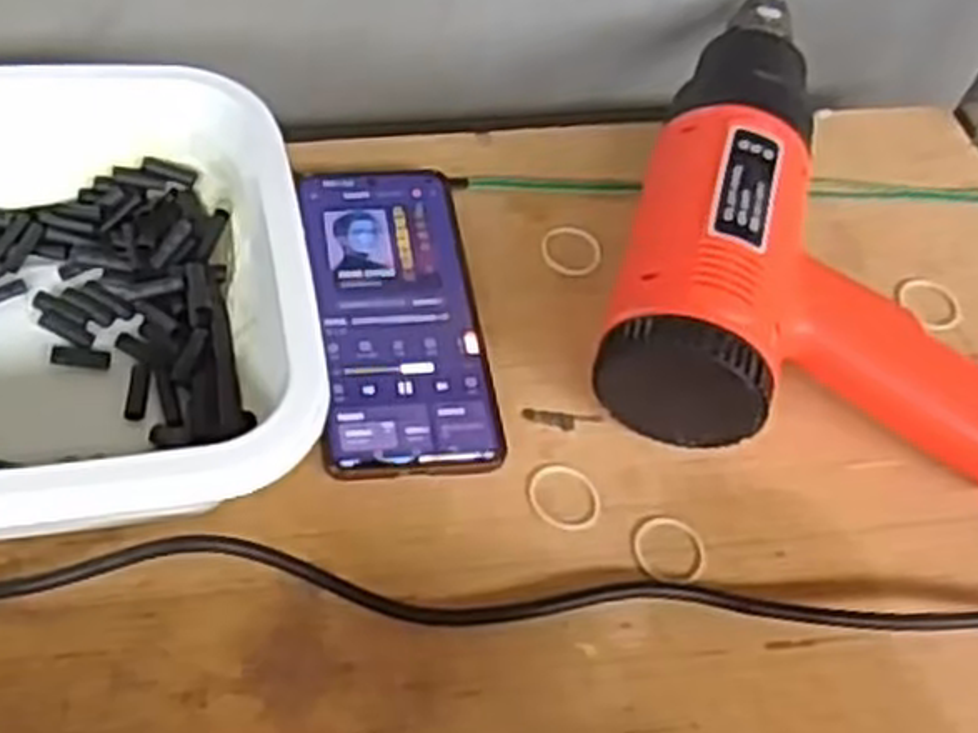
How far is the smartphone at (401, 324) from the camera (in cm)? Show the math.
Edges: (385, 170), (416, 472)
Physical span across the line of sight: about 13.8 cm
Span in the image = sqrt((416 - 385)^2 + (472 - 170)^2) = 304 px
Focal length: about 1200 px
Distance = focal length * physical span / span in the image = 1200 * 13.8 / 304 = 54.5 cm
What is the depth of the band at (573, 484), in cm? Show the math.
Edges: (526, 496), (600, 496)
Physical span across the line of sight: about 3.1 cm
Span in the image = 600 - 526 = 74 px
Distance = focal length * physical span / span in the image = 1200 * 3.1 / 74 = 50.3 cm
